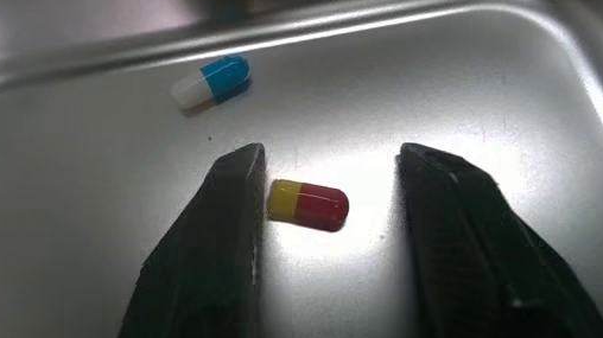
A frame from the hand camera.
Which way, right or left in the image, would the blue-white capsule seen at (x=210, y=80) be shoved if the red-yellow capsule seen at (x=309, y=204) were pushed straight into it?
left

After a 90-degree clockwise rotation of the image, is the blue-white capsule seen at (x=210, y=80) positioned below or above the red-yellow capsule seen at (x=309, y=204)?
above

